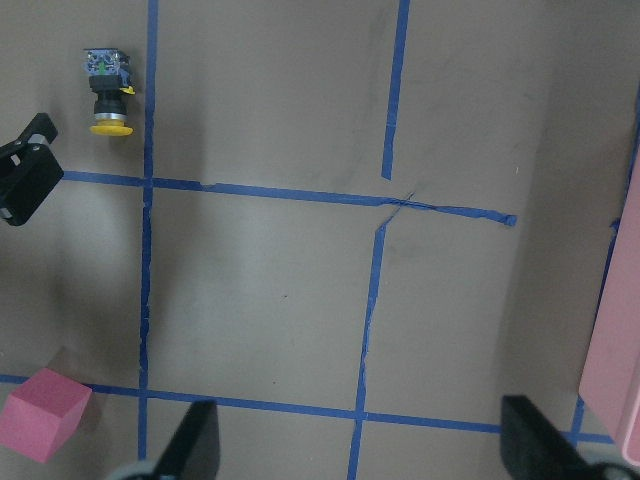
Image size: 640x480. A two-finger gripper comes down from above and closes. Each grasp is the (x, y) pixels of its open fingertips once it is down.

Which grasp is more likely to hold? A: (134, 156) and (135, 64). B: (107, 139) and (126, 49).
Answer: B

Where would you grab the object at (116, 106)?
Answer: [[90, 96], [148, 92]]

